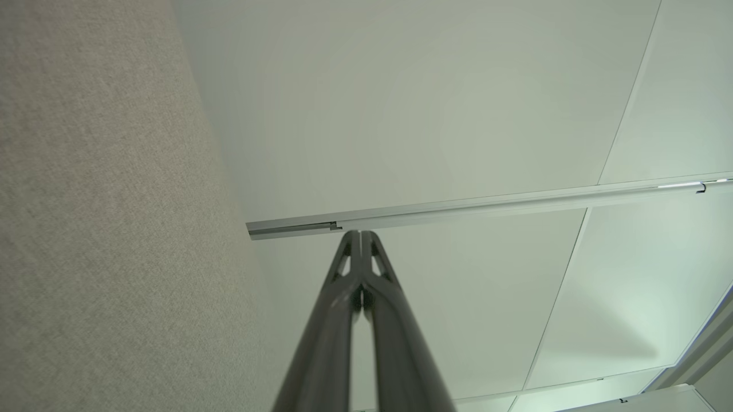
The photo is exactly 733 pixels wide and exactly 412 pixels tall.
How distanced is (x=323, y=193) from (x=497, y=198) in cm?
48.9

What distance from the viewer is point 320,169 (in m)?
0.702

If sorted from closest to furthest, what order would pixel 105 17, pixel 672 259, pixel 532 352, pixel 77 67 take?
pixel 77 67 → pixel 105 17 → pixel 672 259 → pixel 532 352

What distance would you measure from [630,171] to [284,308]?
112.9cm

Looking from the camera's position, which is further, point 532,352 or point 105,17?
point 532,352

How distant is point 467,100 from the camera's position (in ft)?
2.117

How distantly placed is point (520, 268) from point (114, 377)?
1052 millimetres

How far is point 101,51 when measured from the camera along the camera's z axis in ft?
0.624

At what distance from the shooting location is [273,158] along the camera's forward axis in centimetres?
67.1

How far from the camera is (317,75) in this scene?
590mm

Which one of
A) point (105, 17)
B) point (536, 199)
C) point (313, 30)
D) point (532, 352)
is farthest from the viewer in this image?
point (532, 352)

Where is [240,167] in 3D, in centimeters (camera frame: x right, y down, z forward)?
(-30.2, -12.2, 67.4)

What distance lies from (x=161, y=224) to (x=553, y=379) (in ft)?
5.761

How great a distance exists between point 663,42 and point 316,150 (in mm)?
838

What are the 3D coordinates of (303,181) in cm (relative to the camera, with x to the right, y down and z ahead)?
(-16.0, -9.5, 71.2)

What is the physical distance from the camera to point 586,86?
0.643 m

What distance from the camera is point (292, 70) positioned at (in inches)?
22.75

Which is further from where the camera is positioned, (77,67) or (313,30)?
(313,30)

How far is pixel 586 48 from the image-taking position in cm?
59.6

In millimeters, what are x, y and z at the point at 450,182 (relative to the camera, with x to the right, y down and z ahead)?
(228, -98, 758)

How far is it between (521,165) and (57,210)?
84.6cm

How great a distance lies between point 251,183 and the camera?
70.0cm

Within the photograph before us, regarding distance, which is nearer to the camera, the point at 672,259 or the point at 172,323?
the point at 172,323
